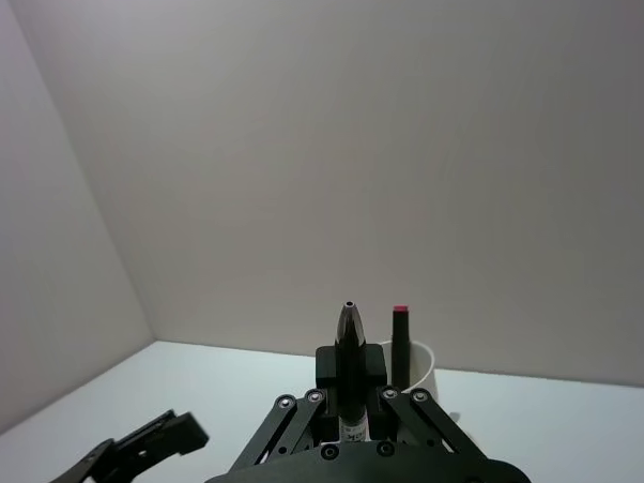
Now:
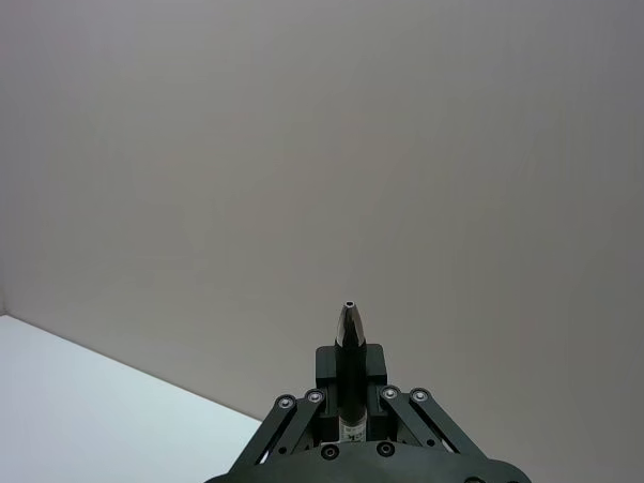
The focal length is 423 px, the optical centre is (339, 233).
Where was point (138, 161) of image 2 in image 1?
[214, 200]
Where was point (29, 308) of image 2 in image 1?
[170, 332]
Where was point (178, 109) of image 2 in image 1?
[229, 156]
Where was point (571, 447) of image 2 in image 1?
[554, 305]
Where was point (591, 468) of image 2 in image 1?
[571, 315]
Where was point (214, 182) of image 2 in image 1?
[267, 198]
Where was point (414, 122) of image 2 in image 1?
[379, 116]
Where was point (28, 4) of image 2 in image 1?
[116, 119]
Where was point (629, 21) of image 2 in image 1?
[481, 13]
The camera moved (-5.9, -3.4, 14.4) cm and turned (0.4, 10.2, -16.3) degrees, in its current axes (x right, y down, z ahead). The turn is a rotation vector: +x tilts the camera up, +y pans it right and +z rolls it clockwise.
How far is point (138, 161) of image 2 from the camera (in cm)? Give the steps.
Same point in image 1: (214, 200)
Lens distortion: small
Corrected for the turn = (214, 200) rotated by (-0.4, -10.2, 16.3) degrees = (143, 154)
Disparity in y = 154 - 161 = -7 px, too small to triangulate
Depth by eye ~ 46.3 cm
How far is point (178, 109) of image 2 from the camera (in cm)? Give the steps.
Same point in image 1: (229, 156)
Lens distortion: small
Corrected for the turn = (229, 156) rotated by (-0.4, -10.2, 16.3) degrees = (173, 114)
Disparity in x = 173 - 178 = -5 px, too small to triangulate
Depth by eye ~ 42.1 cm
